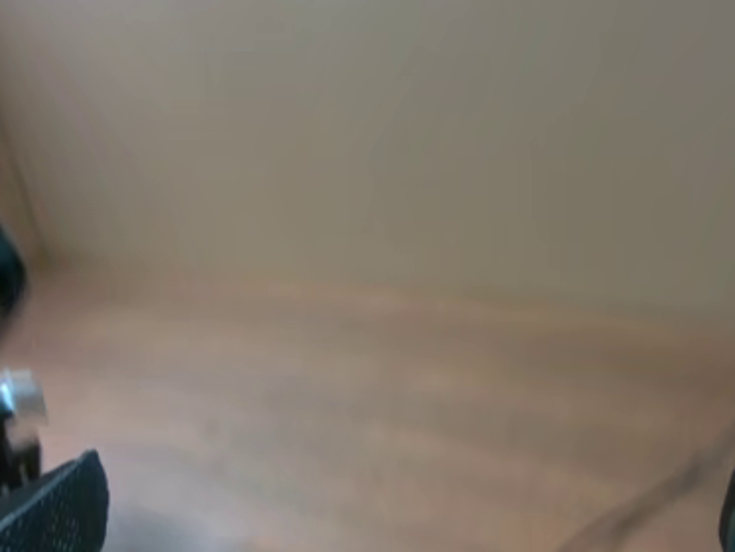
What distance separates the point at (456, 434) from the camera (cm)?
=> Roughly 50.4 cm.
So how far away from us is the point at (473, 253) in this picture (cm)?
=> Roughly 68.8 cm.
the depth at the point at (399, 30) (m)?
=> Roughly 0.623 m.
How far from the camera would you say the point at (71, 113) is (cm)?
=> Roughly 91.4 cm.
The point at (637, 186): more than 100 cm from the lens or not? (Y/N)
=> N.
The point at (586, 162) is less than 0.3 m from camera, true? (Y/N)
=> N.
